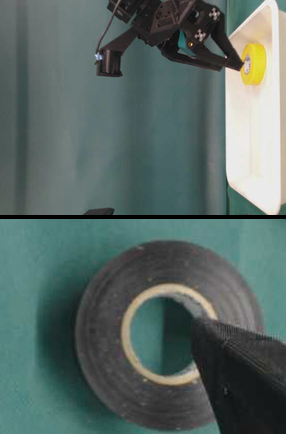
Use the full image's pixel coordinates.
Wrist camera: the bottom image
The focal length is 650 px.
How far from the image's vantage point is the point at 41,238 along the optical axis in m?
0.248

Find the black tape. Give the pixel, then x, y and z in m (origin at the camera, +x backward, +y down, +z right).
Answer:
(102, 341), at (-0.234, 0.005, -0.014)

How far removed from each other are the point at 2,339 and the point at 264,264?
110mm

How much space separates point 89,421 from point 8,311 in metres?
0.052

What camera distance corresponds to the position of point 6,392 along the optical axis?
24.1 centimetres

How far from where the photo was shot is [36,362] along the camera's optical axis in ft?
0.802

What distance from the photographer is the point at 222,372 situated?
14.1 cm

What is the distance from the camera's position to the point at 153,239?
0.849ft

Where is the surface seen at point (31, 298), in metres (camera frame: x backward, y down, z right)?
(-0.246, -0.011, -0.043)

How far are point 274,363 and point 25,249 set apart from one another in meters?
0.147

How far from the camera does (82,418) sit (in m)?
0.247

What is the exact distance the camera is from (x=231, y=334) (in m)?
0.143

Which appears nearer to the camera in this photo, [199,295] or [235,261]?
[199,295]

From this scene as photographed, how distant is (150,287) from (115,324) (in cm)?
1.9

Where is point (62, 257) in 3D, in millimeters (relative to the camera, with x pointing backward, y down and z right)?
(-250, -27, -31)

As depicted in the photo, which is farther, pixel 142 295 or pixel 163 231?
pixel 163 231

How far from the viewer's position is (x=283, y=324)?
268 mm
